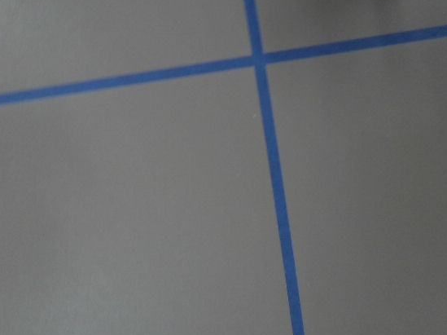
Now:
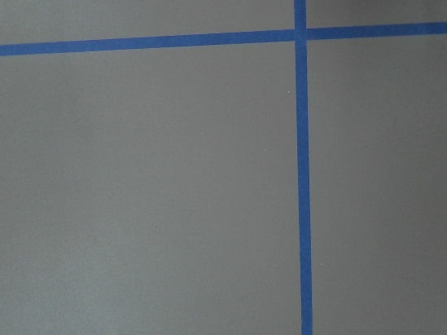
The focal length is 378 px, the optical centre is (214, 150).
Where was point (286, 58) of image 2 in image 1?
[247, 83]
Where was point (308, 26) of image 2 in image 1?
[265, 51]
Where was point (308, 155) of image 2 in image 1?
[280, 176]
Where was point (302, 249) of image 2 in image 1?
[285, 272]
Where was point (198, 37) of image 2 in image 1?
[159, 72]
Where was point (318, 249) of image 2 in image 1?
[302, 270]
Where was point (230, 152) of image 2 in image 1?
[202, 181]
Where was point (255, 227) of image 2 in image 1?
[236, 254]
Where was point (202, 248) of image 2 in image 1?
[185, 280]
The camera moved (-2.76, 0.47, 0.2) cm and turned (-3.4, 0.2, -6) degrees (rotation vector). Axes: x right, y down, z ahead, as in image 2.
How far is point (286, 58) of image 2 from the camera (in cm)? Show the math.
Match in image 1: (247, 83)
Lens distortion: small
With the camera's turn undone = (247, 83) rotated by (3.4, -0.2, 6) degrees = (254, 63)
Disparity in x = 254 - 286 = -32 px
Pixels from centre = 254 - 214 = 40 px
Depth = (focal length * move right - pixels from centre * move ahead) / disparity = (378 * (-2.76) - 40 * 0.2) / (-32) = (-1043.28 - 8) / (-32) = -1051.28 / (-32) = 32.9 cm
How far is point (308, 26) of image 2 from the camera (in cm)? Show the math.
Match in image 1: (265, 51)
Lens distortion: small
With the camera's turn undone = (265, 51) rotated by (3.4, -0.2, 6) degrees = (276, 33)
Disparity in x = 276 - 308 = -32 px
Pixels from centre = 276 - 214 = 62 px
Depth = (focal length * move right - pixels from centre * move ahead) / disparity = (378 * (-2.76) - 62 * 0.2) / (-32) = (-1043.28 - 12.4) / (-32) = -1055.68 / (-32) = 33.0 cm
